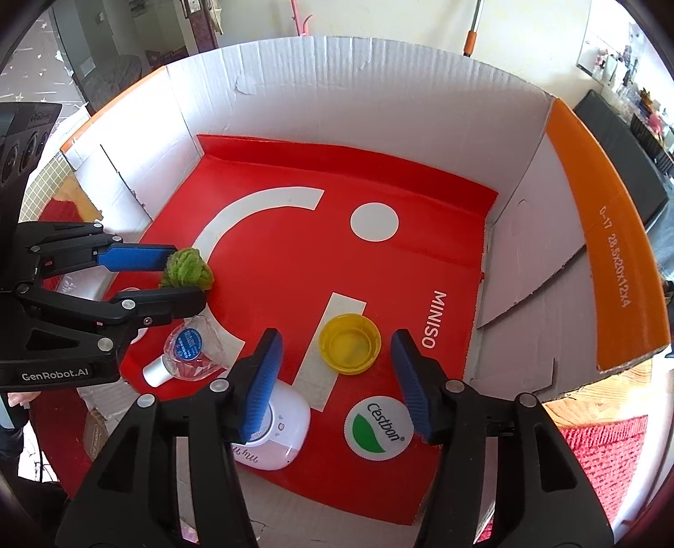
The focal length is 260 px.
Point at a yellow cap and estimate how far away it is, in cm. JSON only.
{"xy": [349, 341], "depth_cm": 12.9}
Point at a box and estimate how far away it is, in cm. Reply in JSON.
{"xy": [286, 92], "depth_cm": 14.5}
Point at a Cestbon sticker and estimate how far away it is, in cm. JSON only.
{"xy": [378, 427], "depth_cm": 9.7}
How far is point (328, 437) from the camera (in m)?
0.108
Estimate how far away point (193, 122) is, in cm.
18.3
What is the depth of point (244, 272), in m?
0.159
